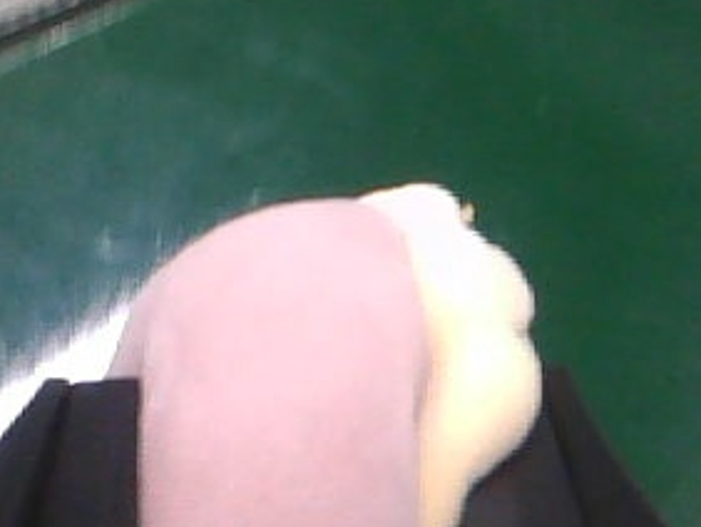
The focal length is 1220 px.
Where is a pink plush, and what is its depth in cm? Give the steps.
Position in the image: (274, 344)
Edges: (140, 499), (416, 499)
Size in pixels = 416 - 140 = 276 px
Real size ~ 2.1 cm
Distance from the camera = focal length * real size / size in pixels = 1220 * 2.1 / 276 = 9.3 cm
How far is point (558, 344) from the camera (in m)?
0.33
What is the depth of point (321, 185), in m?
0.35
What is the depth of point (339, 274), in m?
0.11
